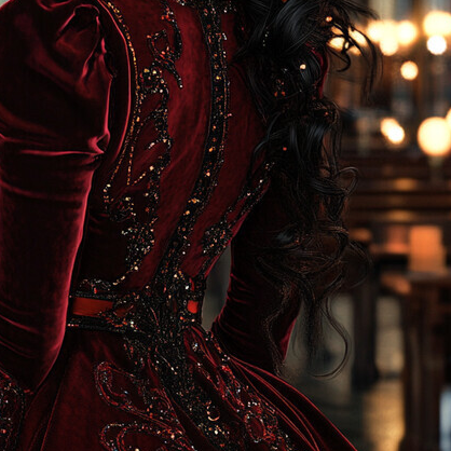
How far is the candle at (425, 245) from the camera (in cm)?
585.5
